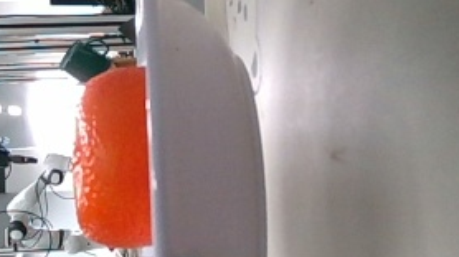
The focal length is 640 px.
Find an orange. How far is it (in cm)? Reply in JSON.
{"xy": [114, 157], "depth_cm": 18.9}
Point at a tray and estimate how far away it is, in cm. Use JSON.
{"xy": [423, 43], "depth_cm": 15.8}
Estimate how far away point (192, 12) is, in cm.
18.7
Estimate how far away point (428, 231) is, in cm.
16.1
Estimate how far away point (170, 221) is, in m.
0.152
